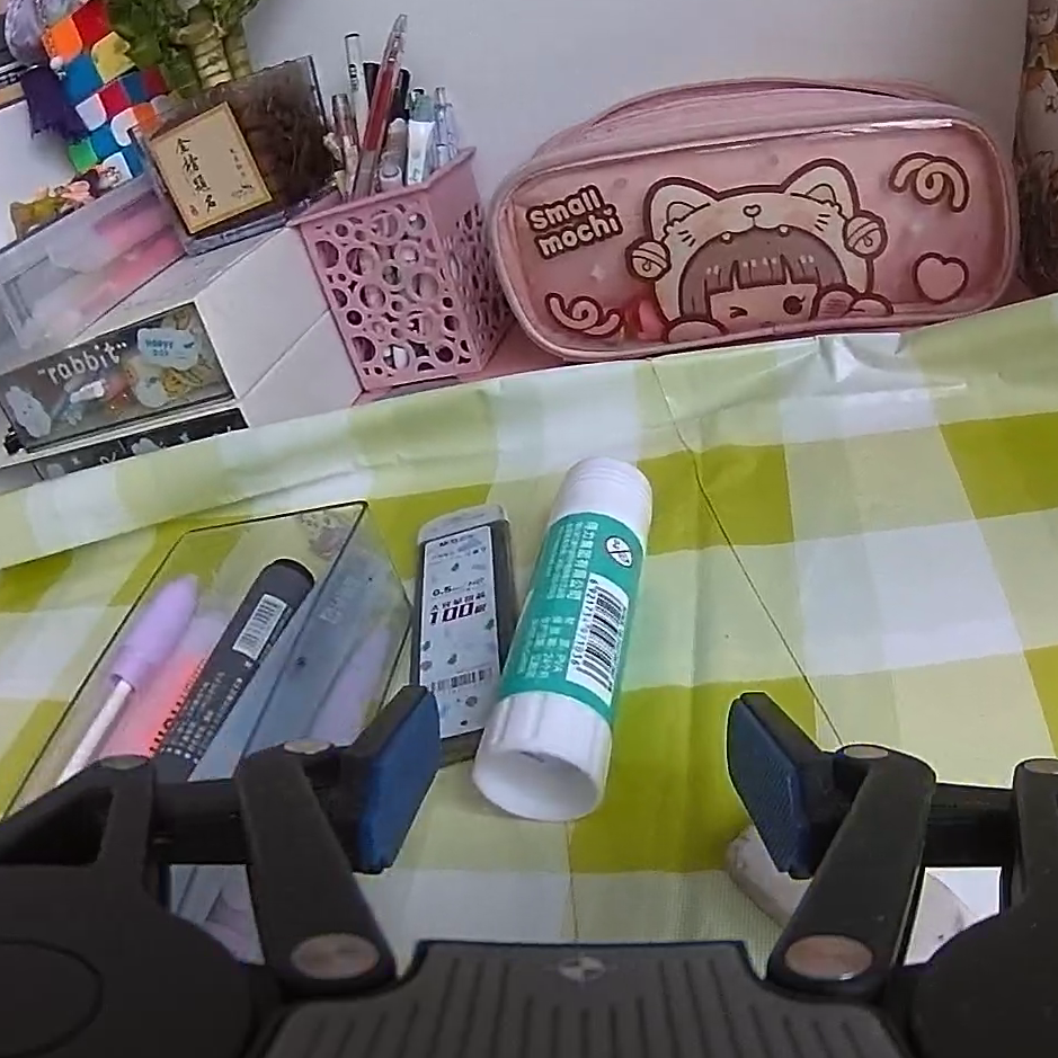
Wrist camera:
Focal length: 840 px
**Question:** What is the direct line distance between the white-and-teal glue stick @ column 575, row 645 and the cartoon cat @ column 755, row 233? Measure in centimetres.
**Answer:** 20.3 centimeters

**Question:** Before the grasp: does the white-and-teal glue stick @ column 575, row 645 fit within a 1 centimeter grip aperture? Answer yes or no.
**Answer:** no

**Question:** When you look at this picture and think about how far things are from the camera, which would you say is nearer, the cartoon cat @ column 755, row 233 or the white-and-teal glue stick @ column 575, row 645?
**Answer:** the white-and-teal glue stick

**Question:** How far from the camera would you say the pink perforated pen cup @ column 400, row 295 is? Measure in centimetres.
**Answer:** 38.6 centimeters

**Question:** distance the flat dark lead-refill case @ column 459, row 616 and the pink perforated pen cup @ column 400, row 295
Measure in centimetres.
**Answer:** 20.1 centimeters

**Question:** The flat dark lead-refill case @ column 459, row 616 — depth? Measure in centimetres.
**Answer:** 24.5 centimeters

